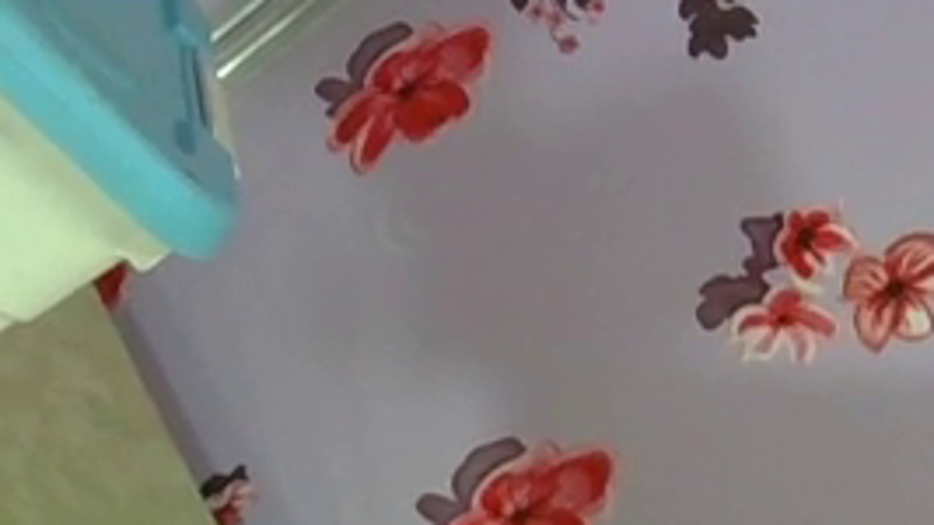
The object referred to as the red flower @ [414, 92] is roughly 0.119 meters long.
